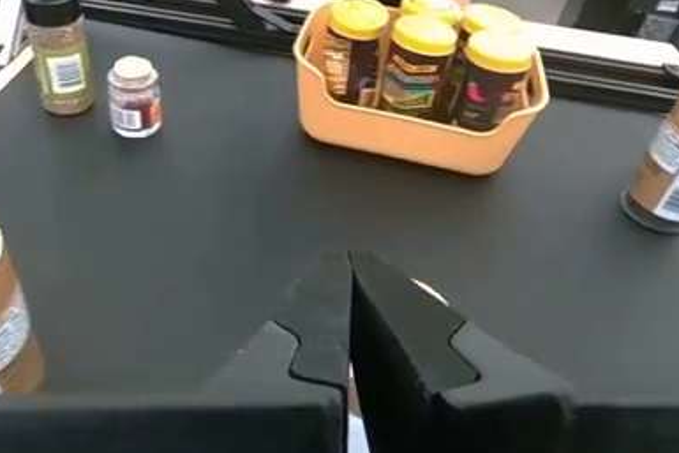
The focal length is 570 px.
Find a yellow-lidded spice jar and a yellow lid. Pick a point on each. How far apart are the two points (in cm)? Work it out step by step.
Yellow-lidded spice jar: pixel (422, 41), depth ≈ 44.0 cm
Yellow lid: pixel (358, 14), depth ≈ 47.5 cm
Offset in the image plane ≈ 5.4 cm
Depth offset = 47.5 − 44.0 = 3.5 cm
Straight-line distance = √(offset in the image plane² + depth offset²) = √(5.4² + 3.5²) = 6.4 cm
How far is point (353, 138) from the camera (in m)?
0.48
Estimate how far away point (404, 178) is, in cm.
47.8
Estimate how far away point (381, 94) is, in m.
0.49
